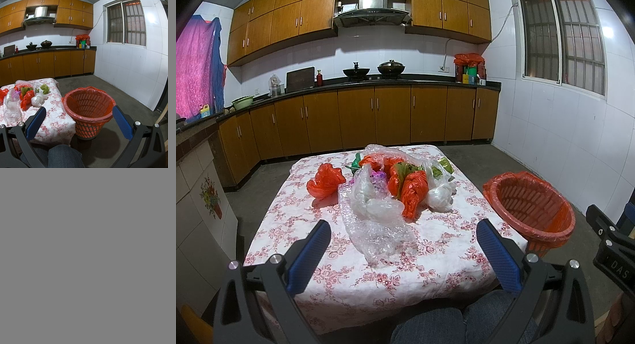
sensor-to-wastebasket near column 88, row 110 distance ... 0.572 metres
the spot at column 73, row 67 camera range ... 2.032 metres
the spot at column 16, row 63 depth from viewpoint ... 1.265 metres
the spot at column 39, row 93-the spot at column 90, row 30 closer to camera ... the spot at column 39, row 93
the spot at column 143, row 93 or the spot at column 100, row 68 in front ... the spot at column 143, row 93
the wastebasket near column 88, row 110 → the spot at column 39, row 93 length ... 0.359 metres
